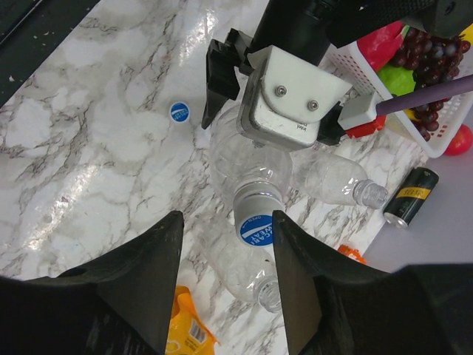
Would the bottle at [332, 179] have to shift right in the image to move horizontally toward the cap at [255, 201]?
no
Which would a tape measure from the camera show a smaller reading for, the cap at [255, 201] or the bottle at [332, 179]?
the cap
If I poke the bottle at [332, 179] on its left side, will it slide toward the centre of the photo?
no
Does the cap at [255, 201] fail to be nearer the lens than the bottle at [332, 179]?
no
